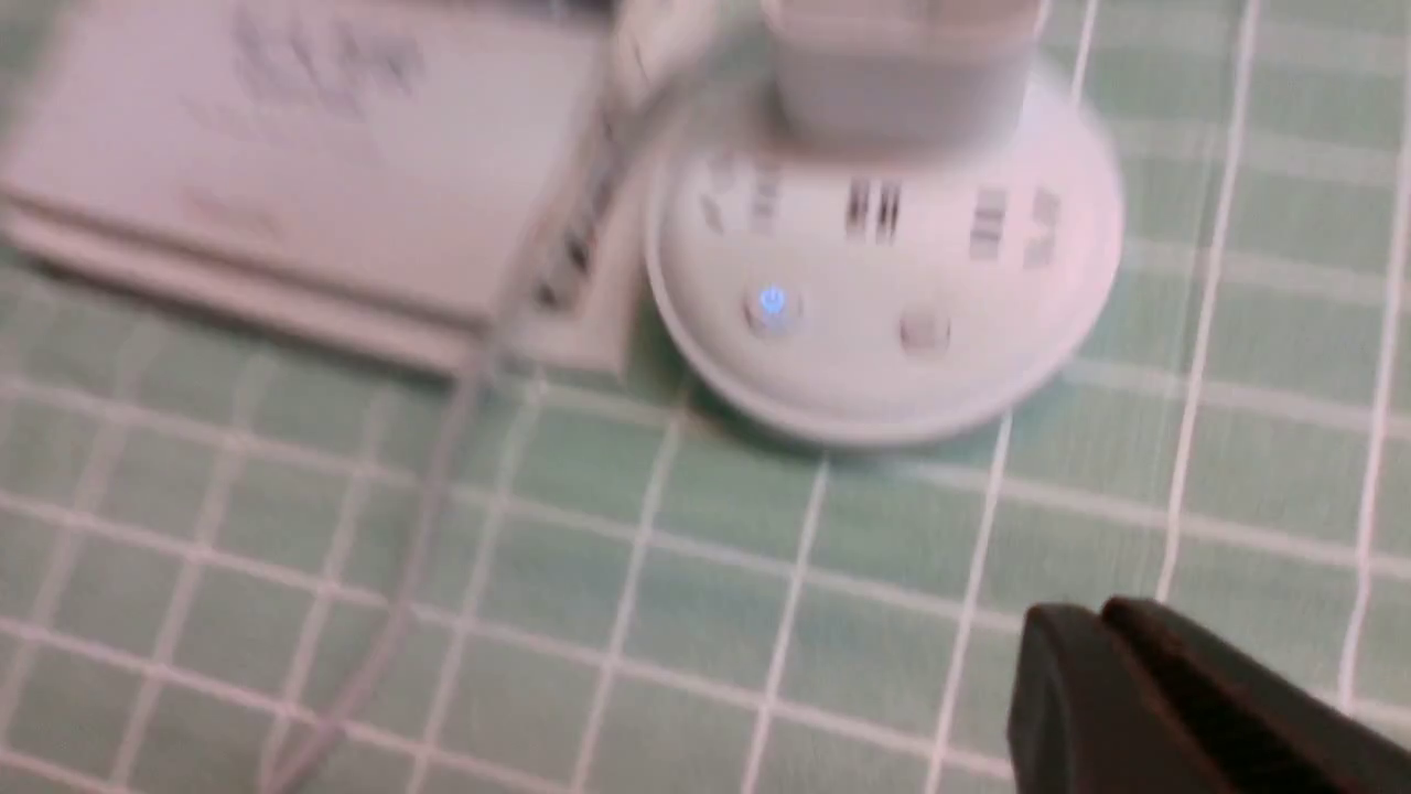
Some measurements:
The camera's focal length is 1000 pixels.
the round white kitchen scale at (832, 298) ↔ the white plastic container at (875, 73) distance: 6.0 centimeters
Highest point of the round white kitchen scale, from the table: 3.2 centimeters
